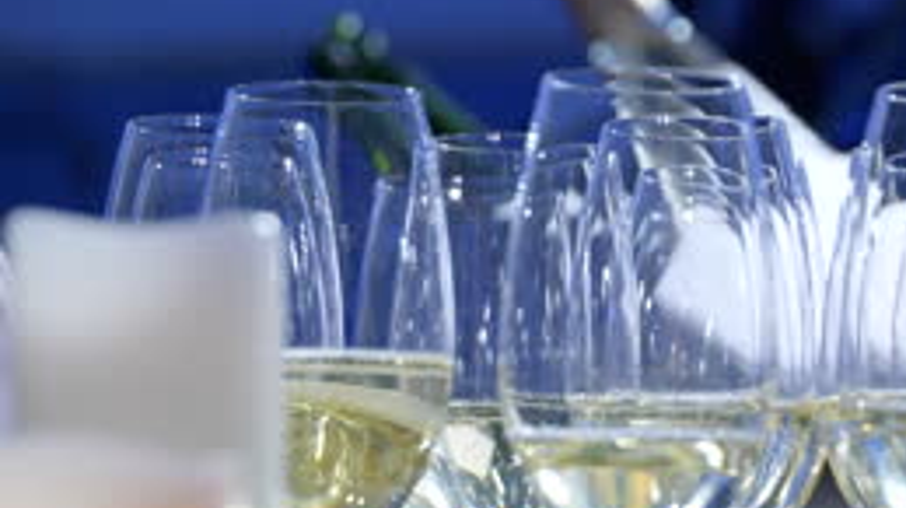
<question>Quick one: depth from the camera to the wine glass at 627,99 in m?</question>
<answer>1.45</answer>
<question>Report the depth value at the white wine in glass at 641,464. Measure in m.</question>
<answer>1.36</answer>
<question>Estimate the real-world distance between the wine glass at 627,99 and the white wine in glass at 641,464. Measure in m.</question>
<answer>0.14</answer>
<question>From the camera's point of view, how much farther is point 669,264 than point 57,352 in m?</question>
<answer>0.40</answer>
